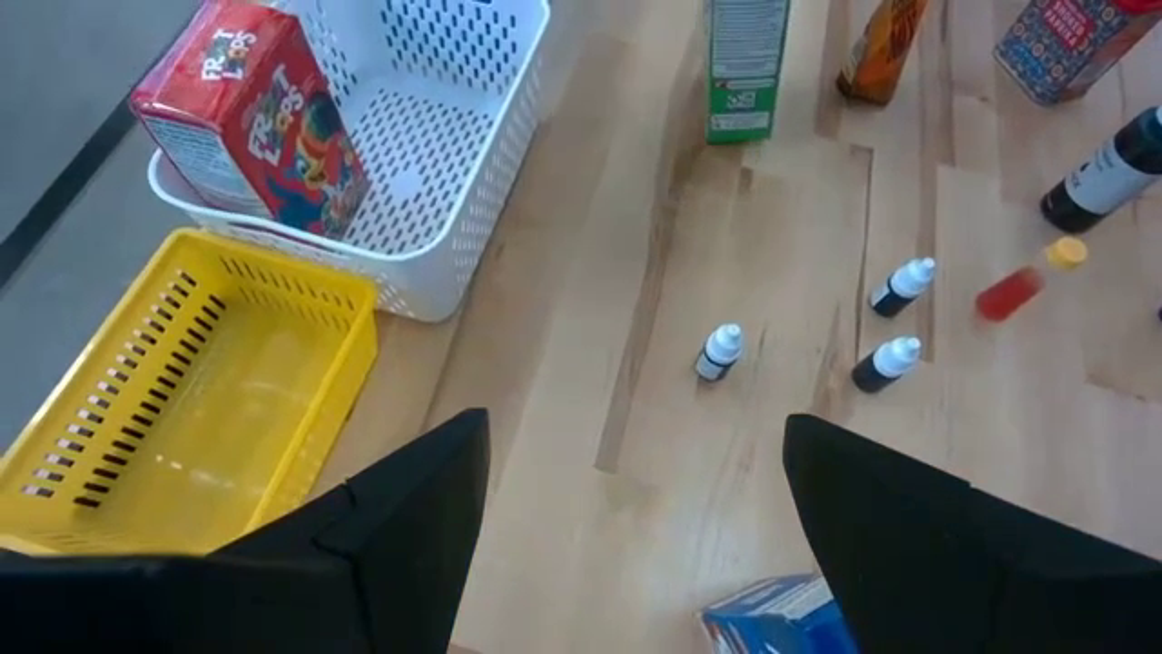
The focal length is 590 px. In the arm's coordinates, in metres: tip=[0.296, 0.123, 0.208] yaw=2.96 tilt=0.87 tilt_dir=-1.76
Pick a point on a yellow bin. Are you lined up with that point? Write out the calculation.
Yellow bin: at (200, 380)
Going straight down, the gripper lands at: (608, 580)
Error right in the picture: about -0.218 m
Error up in the picture: about 0.096 m
Picture right, in the arm's axes = (cos(yaw), sin(yaw)) = (cos(2.96), sin(2.96)) = (-0.984, 0.181)
Picture up, in the arm's axes = (-sin(yaw), cos(yaw)) = (-0.181, -0.984)
Move = error right * picture right + error up * picture up = -0.218 * (-0.984, 0.181) + 0.096 * (-0.181, -0.984) = (0.197, -0.134) m
New position = tip + move = (0.296, 0.123) + (0.197, -0.134) = (0.493, -0.011) m
Distance to move = sqrt(0.197^2 + (-0.134)^2) = 0.238 m
Lined up (within 0.02 m)? 0.238 >= 0.02, so no
